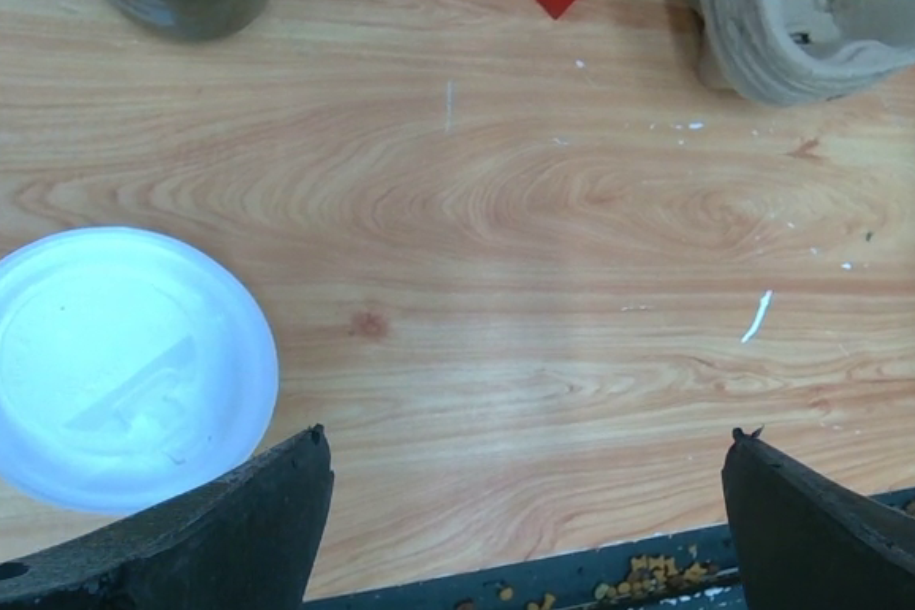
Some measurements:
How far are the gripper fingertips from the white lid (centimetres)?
15.5 cm.
